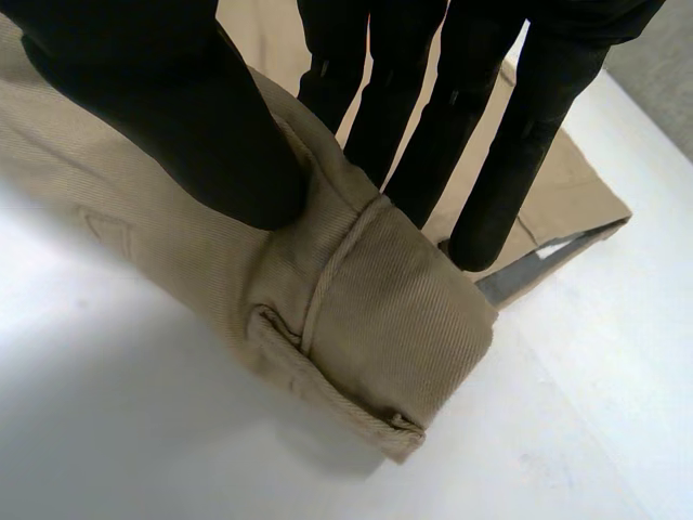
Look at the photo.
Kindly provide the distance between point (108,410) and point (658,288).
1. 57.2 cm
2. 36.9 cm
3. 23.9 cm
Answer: 2.
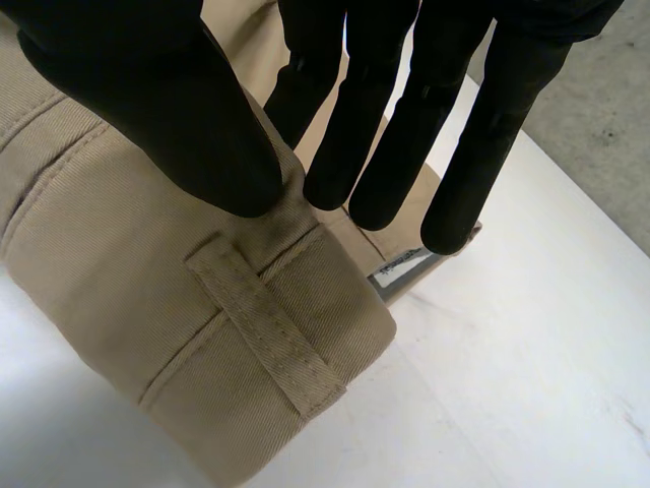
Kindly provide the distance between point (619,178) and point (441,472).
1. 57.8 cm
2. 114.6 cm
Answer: 1.
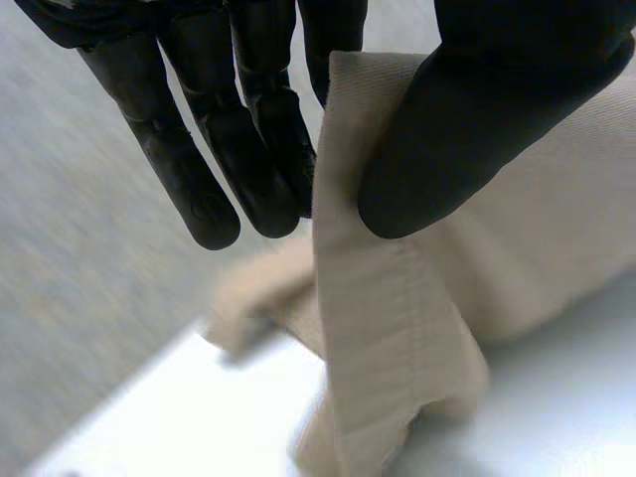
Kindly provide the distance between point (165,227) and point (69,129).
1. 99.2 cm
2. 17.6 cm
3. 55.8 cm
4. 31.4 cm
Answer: 2.
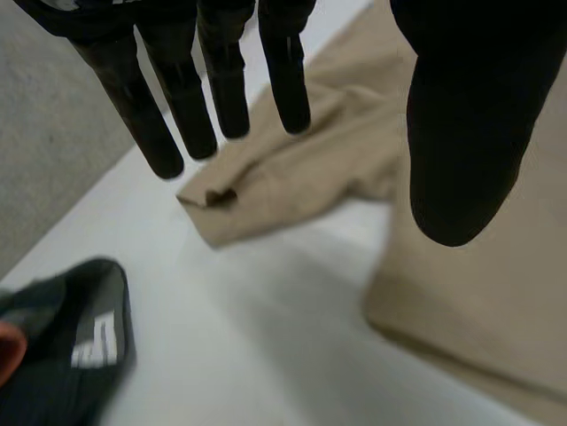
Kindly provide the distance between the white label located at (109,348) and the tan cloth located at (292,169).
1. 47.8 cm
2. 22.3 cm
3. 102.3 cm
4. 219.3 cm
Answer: 2.
